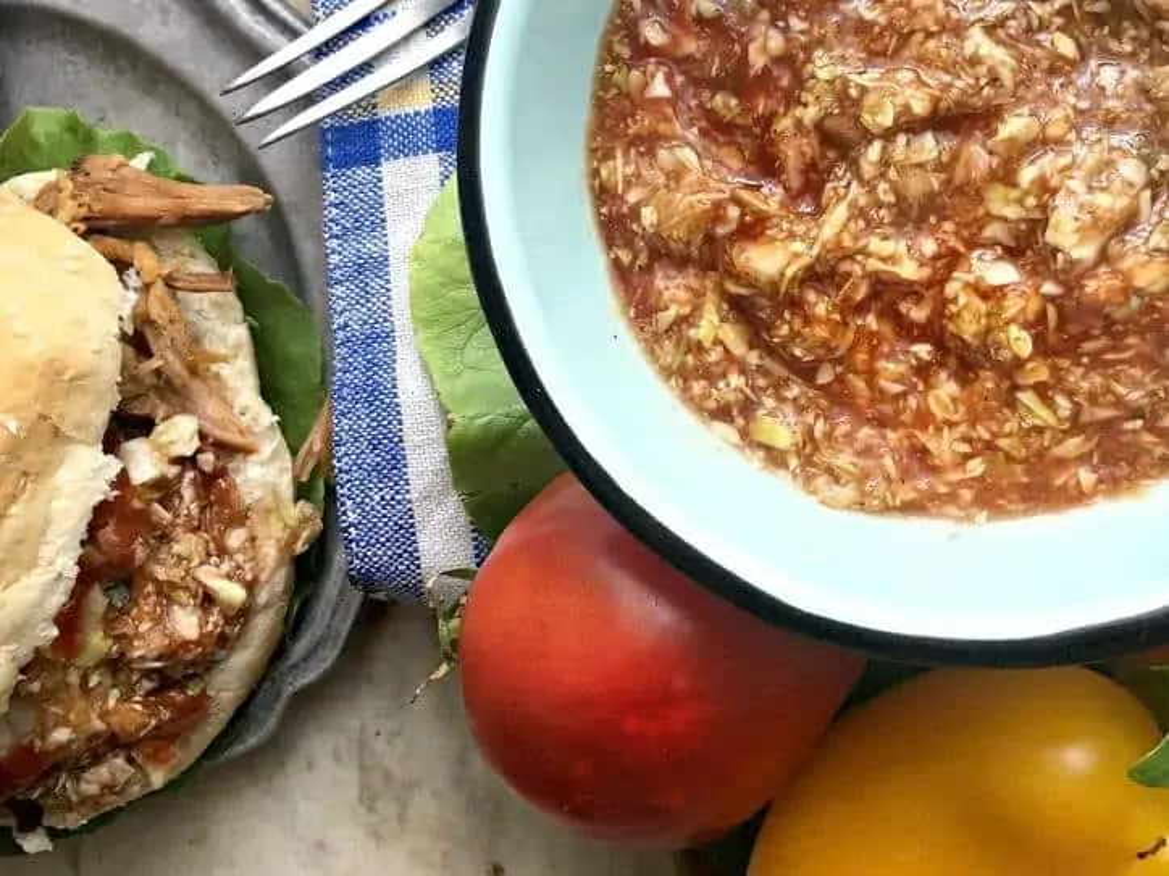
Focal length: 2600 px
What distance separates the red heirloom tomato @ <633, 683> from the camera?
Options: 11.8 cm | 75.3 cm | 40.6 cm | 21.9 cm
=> 40.6 cm
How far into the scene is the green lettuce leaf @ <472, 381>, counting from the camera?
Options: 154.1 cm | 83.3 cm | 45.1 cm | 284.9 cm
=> 45.1 cm
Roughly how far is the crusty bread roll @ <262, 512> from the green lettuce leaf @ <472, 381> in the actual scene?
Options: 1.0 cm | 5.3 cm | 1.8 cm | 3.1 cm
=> 5.3 cm
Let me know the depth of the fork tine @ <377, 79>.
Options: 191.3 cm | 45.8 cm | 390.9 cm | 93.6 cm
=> 45.8 cm
